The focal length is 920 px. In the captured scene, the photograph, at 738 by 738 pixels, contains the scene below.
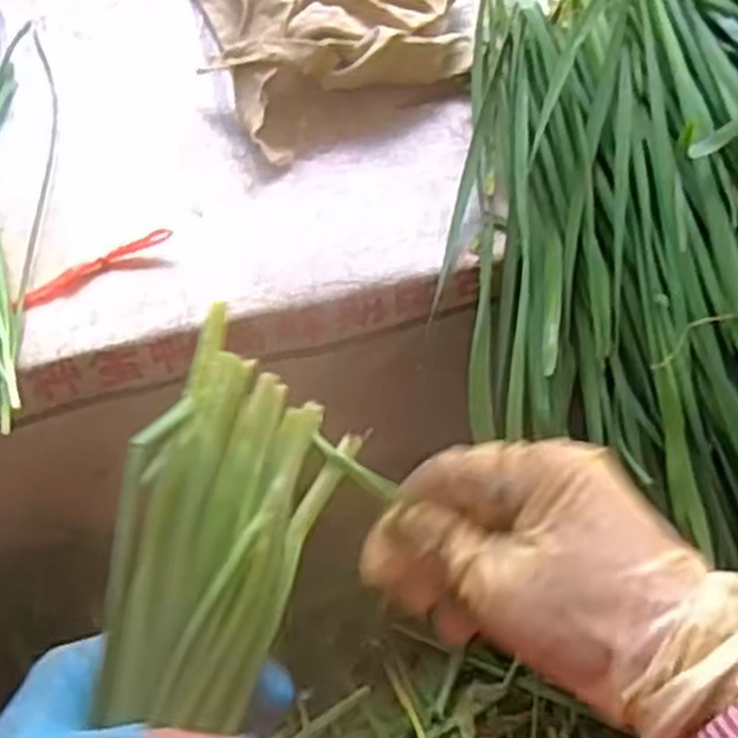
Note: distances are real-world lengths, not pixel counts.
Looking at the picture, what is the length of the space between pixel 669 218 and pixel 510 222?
88 mm

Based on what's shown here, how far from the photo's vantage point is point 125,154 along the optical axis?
1.912ft

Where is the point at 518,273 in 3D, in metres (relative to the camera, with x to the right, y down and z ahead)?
(0.086, -0.056, 0.547)

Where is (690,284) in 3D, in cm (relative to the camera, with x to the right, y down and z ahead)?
(16.5, -4.5, 49.6)

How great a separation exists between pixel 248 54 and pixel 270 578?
38.2cm

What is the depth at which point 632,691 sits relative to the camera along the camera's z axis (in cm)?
27.4

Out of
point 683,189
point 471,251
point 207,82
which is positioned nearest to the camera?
point 683,189

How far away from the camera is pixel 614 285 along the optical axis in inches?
20.33

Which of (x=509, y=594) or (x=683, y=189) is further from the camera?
(x=683, y=189)

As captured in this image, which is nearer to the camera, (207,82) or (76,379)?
(76,379)

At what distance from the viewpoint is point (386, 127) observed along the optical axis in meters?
0.606

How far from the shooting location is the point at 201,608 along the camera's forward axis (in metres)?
0.297

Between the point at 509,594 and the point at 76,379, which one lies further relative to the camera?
the point at 76,379

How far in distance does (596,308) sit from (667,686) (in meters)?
0.284

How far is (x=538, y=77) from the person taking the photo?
0.548 meters

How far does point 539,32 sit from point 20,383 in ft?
1.210

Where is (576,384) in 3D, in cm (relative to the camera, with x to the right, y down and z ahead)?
(11.6, 0.8, 53.8)

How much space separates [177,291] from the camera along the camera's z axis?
53.2cm

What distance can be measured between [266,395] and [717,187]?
0.299 metres

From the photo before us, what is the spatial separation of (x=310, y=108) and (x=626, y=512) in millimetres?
370

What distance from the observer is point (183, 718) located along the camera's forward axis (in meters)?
0.297

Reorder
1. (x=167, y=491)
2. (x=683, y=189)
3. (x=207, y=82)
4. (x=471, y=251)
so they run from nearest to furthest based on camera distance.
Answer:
(x=167, y=491)
(x=683, y=189)
(x=471, y=251)
(x=207, y=82)

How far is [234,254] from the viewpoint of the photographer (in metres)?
0.543
